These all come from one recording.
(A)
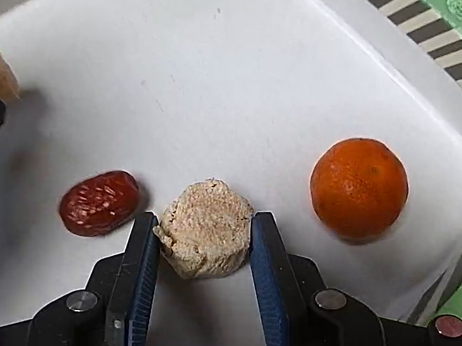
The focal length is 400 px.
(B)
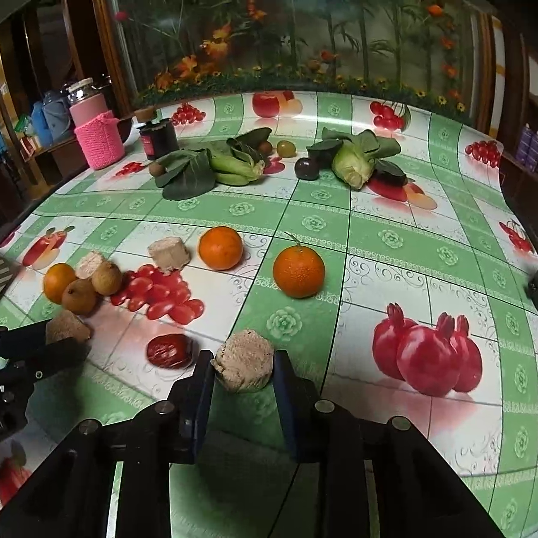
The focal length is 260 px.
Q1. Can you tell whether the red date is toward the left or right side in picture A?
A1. left

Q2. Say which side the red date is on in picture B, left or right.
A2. left

